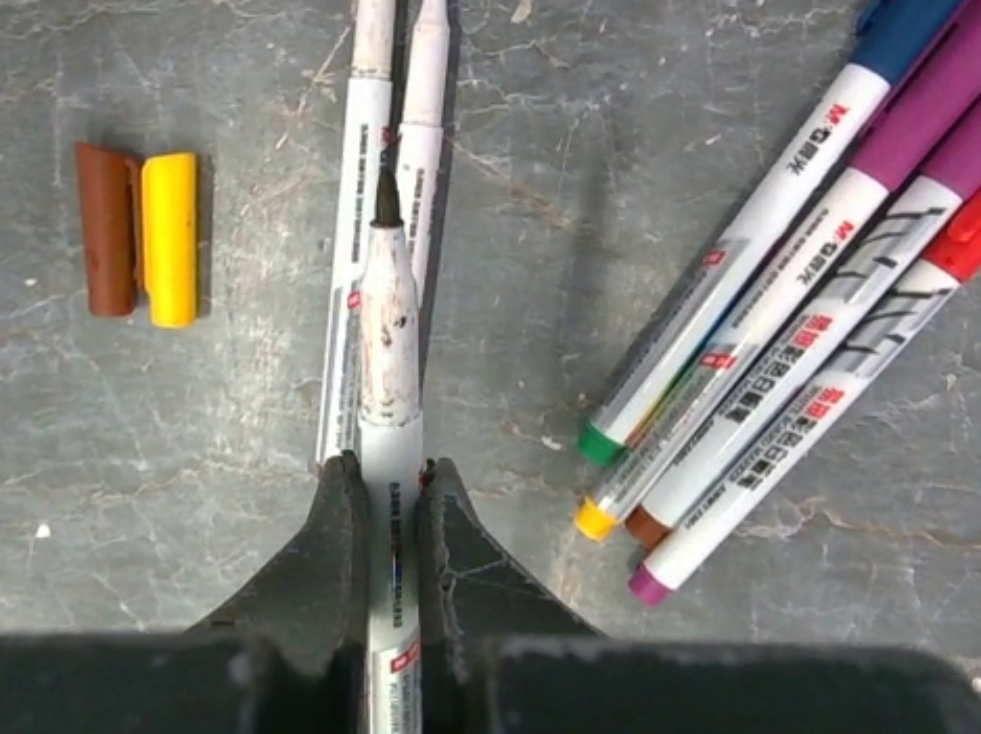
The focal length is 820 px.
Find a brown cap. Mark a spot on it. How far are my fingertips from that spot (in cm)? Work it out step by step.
Where the fingertips would meet: at (399, 485), depth ~ 14.9 cm
Brown cap: at (109, 172), depth ~ 19.3 cm
Forward = object depth - fingertip depth = 19.3 - 14.9 = 4.4 cm
Right of the fingertips ~ -6.9 cm
Down from the fingertips ~ -6.9 cm
Total distance = sqrt(forward**2 + right**2 + down**2) = sqrt(4.4**2 + (-6.9)**2 + (-6.9)**2) = 10.7 cm
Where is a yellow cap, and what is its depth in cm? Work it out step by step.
Location: (170, 172)
Edge pixels: (169, 155), (169, 327)
Apparent span = 327 - 155 = 172 px
Physical span ~ 4.1 cm
Depth = focal length * physical span / apparent span = 820 * 4.1 / 172 = 19.5 cm
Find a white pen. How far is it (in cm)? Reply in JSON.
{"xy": [375, 19], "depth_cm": 17.5}
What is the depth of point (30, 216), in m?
0.210
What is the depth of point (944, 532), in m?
0.193
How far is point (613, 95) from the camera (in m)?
0.178
